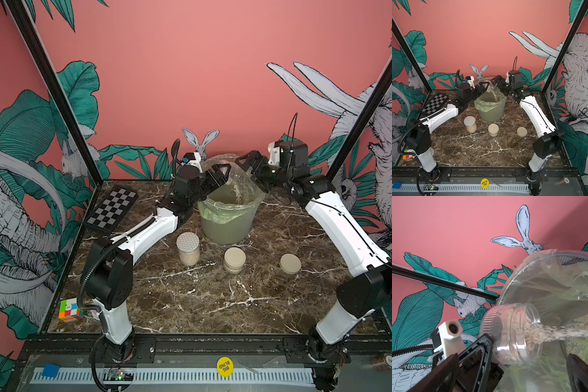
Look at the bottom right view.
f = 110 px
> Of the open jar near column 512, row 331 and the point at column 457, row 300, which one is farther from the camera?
the point at column 457, row 300
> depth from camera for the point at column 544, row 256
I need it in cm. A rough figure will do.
~17 centimeters
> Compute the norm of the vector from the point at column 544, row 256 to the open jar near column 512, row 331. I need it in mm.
~125 millimeters
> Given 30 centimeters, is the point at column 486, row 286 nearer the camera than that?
nope
